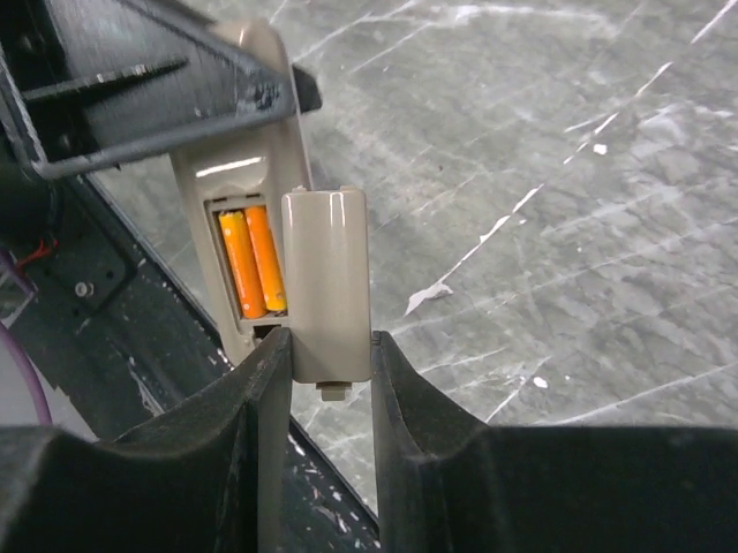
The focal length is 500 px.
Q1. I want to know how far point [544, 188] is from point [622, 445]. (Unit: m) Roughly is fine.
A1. 0.29m

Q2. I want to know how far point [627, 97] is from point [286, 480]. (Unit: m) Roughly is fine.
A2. 0.32m

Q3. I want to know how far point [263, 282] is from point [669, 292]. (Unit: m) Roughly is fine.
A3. 0.23m

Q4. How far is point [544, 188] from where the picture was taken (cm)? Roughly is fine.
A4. 31cm

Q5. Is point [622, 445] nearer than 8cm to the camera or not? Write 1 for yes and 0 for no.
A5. 1

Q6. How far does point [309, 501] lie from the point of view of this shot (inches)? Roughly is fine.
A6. 13in

